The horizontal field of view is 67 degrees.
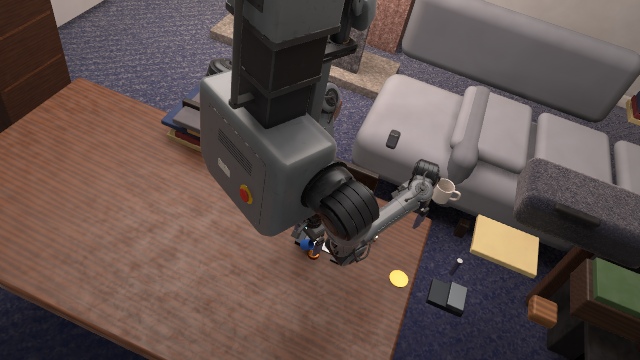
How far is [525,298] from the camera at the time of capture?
8.870 feet

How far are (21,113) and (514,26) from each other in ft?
9.626

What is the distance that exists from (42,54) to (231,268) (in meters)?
1.968

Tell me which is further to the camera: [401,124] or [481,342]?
[401,124]

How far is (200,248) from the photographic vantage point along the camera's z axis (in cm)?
170.9

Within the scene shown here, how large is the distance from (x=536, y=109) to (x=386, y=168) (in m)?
1.979

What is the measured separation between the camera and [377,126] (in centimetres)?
271.7

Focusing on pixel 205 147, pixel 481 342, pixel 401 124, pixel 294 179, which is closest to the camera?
pixel 294 179

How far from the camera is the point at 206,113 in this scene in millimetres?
1094

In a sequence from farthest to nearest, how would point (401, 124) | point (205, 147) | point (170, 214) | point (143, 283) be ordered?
point (401, 124)
point (170, 214)
point (143, 283)
point (205, 147)

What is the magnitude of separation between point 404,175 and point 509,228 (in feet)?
2.721

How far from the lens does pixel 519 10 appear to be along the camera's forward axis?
13.454ft

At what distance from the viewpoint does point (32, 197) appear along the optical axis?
1.735 meters

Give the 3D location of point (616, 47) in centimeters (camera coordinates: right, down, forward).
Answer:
(173.2, -77.4, 281.4)

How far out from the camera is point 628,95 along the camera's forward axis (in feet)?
13.875

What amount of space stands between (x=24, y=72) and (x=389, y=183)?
7.339 feet

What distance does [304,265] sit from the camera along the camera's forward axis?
173.4cm

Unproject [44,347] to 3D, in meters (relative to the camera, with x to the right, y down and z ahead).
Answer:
(-1.202, 0.731, 2.102)

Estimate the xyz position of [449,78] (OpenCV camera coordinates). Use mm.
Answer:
(1104, -866, 4108)

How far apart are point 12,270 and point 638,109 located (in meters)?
3.365

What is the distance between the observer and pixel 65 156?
6.193ft

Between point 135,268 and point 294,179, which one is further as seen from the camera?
point 135,268
